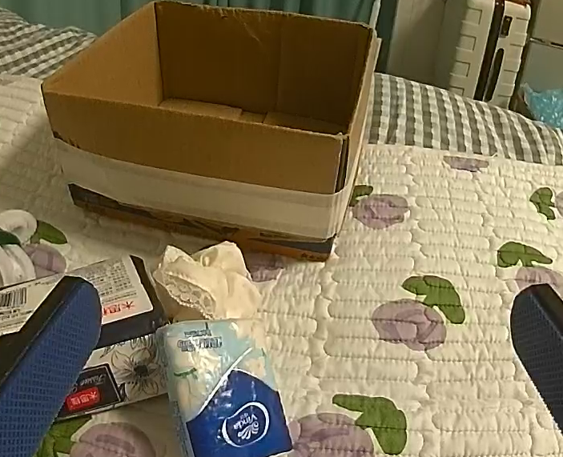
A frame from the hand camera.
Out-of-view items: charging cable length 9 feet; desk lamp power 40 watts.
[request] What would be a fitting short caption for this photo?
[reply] Household items on a quilted bed
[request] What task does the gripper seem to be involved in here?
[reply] It seems to be picking up small items from the bed, perhaps to pack them away.
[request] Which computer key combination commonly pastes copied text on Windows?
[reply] Ctrl+V
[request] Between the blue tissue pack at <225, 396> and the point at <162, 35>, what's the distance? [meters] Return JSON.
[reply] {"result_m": 0.315}
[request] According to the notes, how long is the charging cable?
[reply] The charging cable is 9 feet long.
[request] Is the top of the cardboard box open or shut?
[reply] The top of the cardboard box is open.
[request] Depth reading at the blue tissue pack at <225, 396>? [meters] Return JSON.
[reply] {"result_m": 0.193}
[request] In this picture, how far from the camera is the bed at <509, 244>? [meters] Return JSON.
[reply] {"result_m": 0.322}
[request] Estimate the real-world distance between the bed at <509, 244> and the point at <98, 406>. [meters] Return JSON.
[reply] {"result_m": 0.278}
